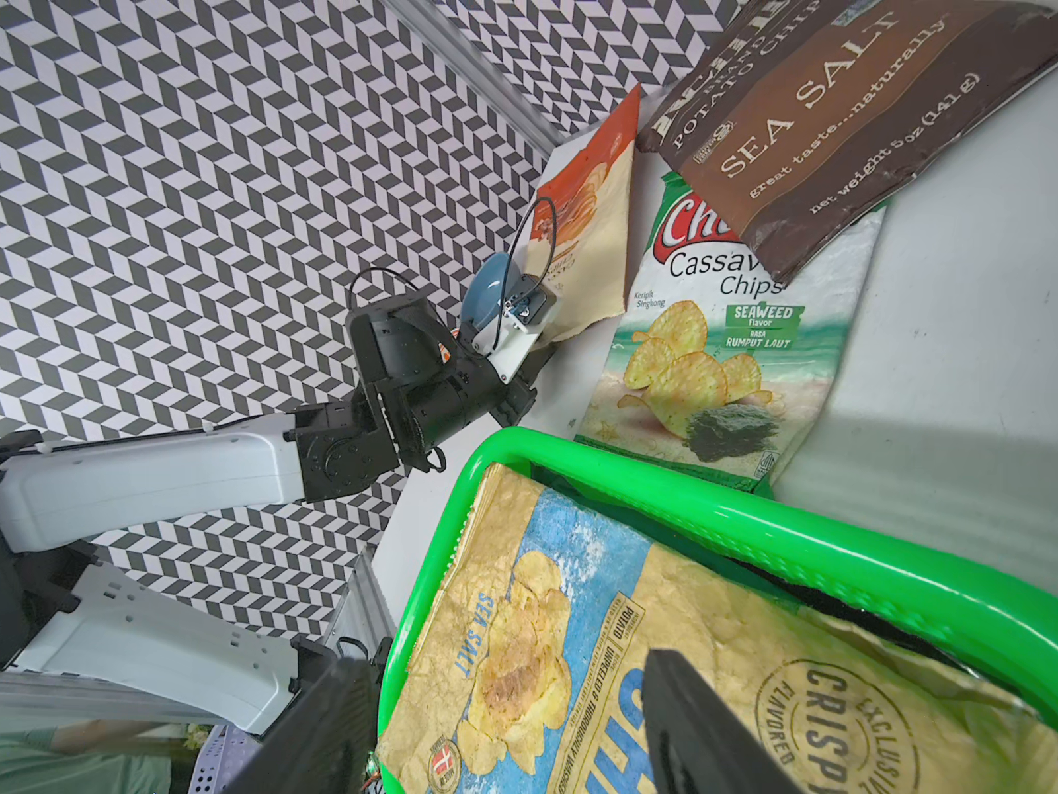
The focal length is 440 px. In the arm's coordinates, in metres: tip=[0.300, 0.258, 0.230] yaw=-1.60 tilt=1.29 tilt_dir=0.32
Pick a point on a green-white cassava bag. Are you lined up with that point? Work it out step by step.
Green-white cassava bag: at (723, 329)
Spot straight below the gripper: (763, 719)
Offset right in the image ≈ 0.025 m, after correcting for the viewing angle (in raw pixels, the point is left of the landing spot)
Offset up in the image ≈ 0.227 m
Image right, in the arm's axes = (cos(yaw), sin(yaw)) = (cos(-1.60), sin(-1.60)) = (-0.029, -1.000)
Image up, in the arm's axes = (-sin(yaw), cos(yaw)) = (1.000, -0.029)
Move = offset right × image right + offset up × image up = 0.025 × (-0.029, -1.000) + 0.227 × (1.000, -0.029) = (0.226, -0.032) m
New position = tip + move = (0.300, 0.258) + (0.226, -0.032) = (0.526, 0.226) m
Length of the move = √(0.226² + (-0.032)²) = 0.228 m
Lined up (within 0.02 m)? 0.228 ≥ 0.02, so no
